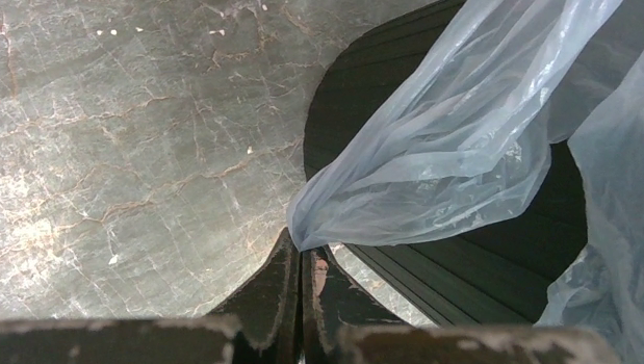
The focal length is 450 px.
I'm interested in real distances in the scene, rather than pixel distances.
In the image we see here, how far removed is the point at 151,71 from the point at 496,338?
0.26 meters

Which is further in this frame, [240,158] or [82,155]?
[240,158]

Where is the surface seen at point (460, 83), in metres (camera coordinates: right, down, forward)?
(0.044, -0.031, 0.145)

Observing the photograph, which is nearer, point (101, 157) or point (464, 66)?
point (464, 66)

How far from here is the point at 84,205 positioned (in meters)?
0.25

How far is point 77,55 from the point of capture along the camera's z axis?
239 mm

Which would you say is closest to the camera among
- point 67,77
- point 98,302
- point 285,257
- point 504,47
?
point 285,257

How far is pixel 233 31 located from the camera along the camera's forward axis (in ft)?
0.89

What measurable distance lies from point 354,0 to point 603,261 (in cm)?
23.1

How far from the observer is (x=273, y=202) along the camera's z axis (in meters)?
0.30

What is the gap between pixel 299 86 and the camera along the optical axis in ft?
0.97

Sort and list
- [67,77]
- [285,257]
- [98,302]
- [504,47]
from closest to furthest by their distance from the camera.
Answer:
[285,257], [504,47], [67,77], [98,302]

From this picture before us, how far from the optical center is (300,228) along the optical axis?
0.451 ft

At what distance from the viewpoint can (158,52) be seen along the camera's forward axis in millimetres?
256

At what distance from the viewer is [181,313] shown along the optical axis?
0.29 metres

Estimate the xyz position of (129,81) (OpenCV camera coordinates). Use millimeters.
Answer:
(-110, -57, 252)

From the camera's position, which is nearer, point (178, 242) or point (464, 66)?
point (464, 66)

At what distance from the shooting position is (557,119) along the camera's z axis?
14.5 centimetres

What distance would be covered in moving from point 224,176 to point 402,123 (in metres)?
0.17

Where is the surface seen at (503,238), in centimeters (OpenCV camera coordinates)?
(6.3, 2.0, 15.9)

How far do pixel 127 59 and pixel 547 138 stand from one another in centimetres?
21.7

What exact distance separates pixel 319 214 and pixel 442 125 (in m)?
0.05

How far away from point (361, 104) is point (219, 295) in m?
0.16
